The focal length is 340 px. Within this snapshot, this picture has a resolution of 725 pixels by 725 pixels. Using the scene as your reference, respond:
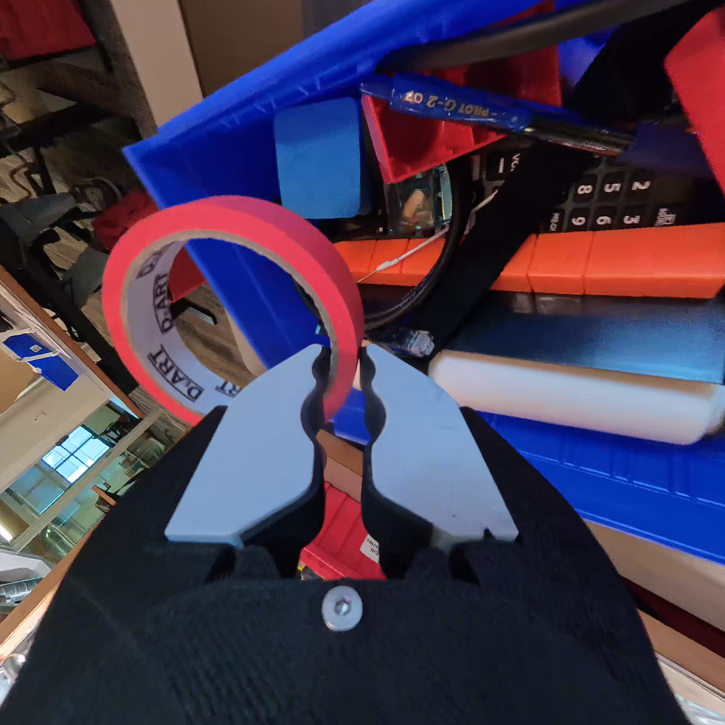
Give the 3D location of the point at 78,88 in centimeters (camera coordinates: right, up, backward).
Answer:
(-111.3, 106.3, -131.7)

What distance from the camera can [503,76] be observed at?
0.446 feet

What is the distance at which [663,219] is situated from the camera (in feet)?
0.45

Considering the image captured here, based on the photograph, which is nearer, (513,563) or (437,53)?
(513,563)

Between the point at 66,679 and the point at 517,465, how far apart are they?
8.5 centimetres

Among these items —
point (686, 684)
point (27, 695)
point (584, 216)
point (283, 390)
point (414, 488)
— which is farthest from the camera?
point (686, 684)

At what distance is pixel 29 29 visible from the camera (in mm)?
948

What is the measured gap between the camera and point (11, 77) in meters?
1.46

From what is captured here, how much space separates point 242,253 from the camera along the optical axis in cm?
21.5

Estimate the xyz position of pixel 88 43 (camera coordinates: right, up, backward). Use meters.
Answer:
(-0.883, 1.017, -1.087)

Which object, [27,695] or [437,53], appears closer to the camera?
[27,695]

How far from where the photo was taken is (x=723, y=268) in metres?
0.12

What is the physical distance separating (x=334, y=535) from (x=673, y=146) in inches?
20.76

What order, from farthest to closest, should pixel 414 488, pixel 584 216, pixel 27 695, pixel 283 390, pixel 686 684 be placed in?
pixel 686 684, pixel 584 216, pixel 283 390, pixel 414 488, pixel 27 695

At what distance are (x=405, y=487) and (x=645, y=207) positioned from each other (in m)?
0.15

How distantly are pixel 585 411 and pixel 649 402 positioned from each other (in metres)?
0.02

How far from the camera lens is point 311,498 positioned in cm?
6.9

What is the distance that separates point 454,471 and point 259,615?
0.05 metres

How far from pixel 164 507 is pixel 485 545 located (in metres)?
0.06

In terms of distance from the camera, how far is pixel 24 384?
4.667 ft

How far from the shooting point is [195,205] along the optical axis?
0.11m

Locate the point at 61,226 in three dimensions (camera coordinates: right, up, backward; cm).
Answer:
(-165.1, 73.9, -181.3)

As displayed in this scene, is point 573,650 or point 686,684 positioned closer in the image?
point 573,650
